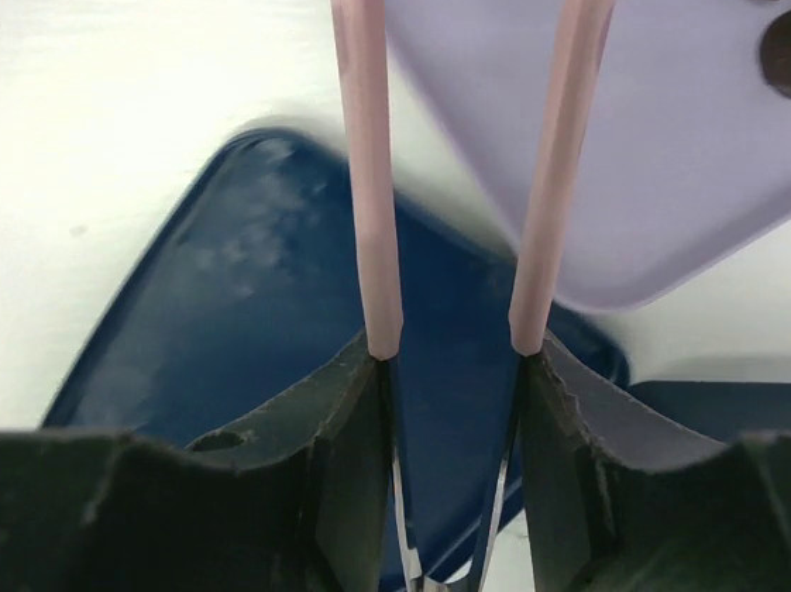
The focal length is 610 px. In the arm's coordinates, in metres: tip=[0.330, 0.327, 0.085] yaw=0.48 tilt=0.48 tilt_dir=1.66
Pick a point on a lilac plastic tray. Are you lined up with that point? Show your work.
Lilac plastic tray: pixel (715, 155)
Going straight down, the gripper lands at: (417, 216)
Offset right in the image ≈ 0.110 m
Offset up in the image ≈ 0.016 m
Image right, in the arm's axes = (cos(yaw), sin(yaw)) = (cos(0.48), sin(0.48)) = (0.887, 0.462)
Image up, in the arm's axes = (-sin(yaw), cos(yaw)) = (-0.462, 0.887)
Move = offset right · image right + offset up · image up = 0.110 · (0.887, 0.462) + 0.016 · (-0.462, 0.887) = (0.090, 0.065) m
New position = tip + move = (0.330, 0.327) + (0.090, 0.065) = (0.420, 0.392) m
Length of the move = √(0.090² + 0.065²) = 0.111 m
Lined up (within 0.02 m)? 0.111 ≥ 0.02, so no
